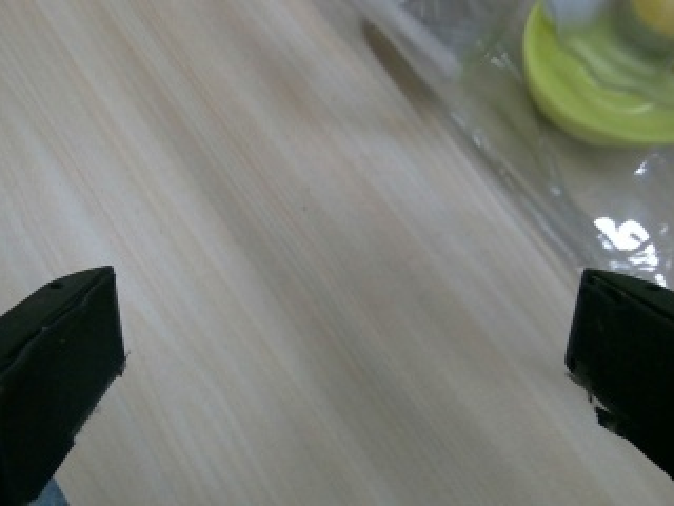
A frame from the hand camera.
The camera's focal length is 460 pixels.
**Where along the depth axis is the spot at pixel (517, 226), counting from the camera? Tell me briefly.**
About 21.5 cm from the camera.

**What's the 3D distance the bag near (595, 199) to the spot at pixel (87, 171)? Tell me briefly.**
My estimate is 23.7 cm.

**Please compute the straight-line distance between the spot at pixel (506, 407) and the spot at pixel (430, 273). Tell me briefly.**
6.6 cm

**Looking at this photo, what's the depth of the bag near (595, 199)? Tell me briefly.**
The depth is 21.9 cm.

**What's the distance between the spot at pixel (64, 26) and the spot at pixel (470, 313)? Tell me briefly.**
roughly 24.3 cm

